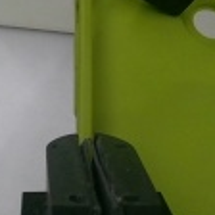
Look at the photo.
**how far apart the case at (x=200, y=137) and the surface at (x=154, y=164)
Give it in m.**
Somewhere around 0.016 m.

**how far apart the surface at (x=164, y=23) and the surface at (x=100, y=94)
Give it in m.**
Somewhere around 0.038 m.

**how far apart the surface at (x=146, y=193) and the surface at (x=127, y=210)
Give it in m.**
Somewhere around 0.005 m.

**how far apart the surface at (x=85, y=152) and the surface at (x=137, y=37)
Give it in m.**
Somewhere around 0.053 m.

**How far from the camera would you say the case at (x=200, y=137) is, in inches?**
Its depth is about 4.5 in.

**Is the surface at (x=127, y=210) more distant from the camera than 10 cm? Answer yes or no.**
no

